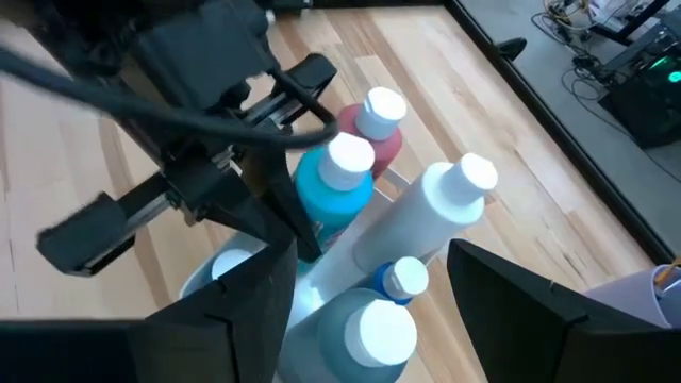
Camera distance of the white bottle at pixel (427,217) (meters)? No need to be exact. 0.23 m
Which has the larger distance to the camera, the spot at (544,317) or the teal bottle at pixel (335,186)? the teal bottle at pixel (335,186)
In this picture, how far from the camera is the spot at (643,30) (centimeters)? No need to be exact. 276 cm
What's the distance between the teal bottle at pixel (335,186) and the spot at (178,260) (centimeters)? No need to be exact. 18 cm
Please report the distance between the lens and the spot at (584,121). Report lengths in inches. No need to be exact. 88 in
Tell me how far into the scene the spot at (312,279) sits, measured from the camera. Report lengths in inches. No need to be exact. 13 in
